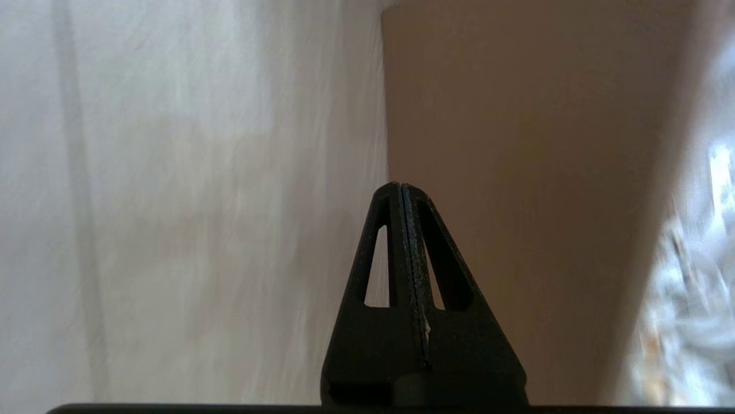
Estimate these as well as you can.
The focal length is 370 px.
1. Is pixel (6, 148) more in the foreground than pixel (25, 383)?
yes
